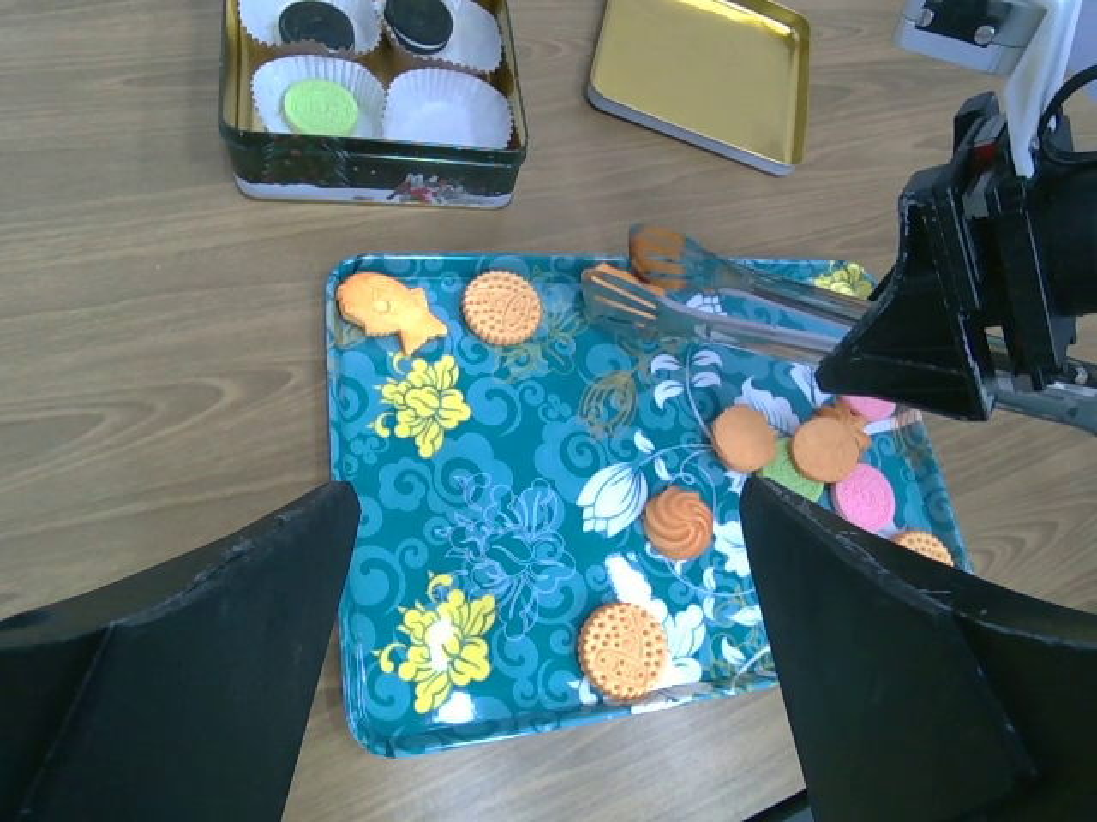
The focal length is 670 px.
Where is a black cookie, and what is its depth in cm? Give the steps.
Pixel: (429, 29)
Edge pixels: (391, 27), (451, 27)
Apparent size = 451 - 391 = 60 px
True size: about 4.0 cm
Distance = focal length * true size / apparent size = 670 * 4.0 / 60 = 44.7 cm
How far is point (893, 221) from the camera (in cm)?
53.0
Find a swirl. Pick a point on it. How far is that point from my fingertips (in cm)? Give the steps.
Where the fingertips would meet: pixel (545, 496), depth: about 14.9 cm
Swirl: pixel (676, 518), depth: about 37.5 cm
Ahead = object depth - fingertip depth = 37.5 - 14.9 = 22.6 cm
Right of the fingertips: about 7.0 cm
Down from the fingertips: about 3.9 cm
Straight-line distance = sqrt(ahead^2 + right^2 + down^2) = sqrt(22.6^2 + 7.0^2 + 3.9^2) = 24.0 cm
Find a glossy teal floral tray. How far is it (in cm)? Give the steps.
Pixel: (504, 470)
Edge pixels: (574, 257), (590, 719)
Apparent size = sqrt((590 - 574)^2 + (719 - 257)^2) = 462 px
True size: about 26.7 cm
Distance = focal length * true size / apparent size = 670 * 26.7 / 462 = 38.7 cm
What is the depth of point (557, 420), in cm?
39.1
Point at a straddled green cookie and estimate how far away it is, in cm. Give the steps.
Pixel: (317, 107)
Edge pixels: (283, 108), (357, 108)
Apparent size = 357 - 283 = 74 px
True size: about 4.3 cm
Distance = focal length * true size / apparent size = 670 * 4.3 / 74 = 38.9 cm
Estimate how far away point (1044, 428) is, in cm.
49.7
